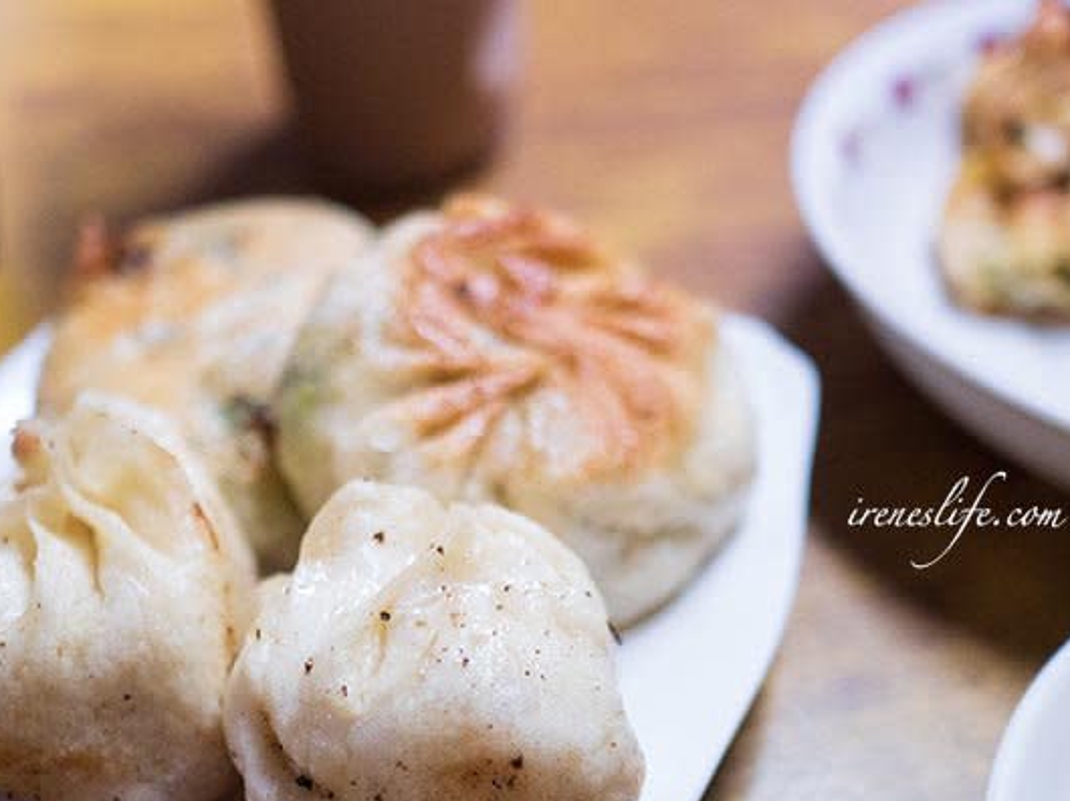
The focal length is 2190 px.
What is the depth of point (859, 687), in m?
0.369
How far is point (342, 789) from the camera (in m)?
0.309
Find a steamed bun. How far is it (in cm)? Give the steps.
Pixel: (525, 392)
Opposite edges: (315, 307), (747, 481)
Apparent size = √((747 - 315)² + (481 - 307)²) = 466 px
Real size ≈ 7.6 cm
Depth = focal length · real size / apparent size = 2190 · 7.6 / 466 = 35.7 cm
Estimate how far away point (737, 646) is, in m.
0.347
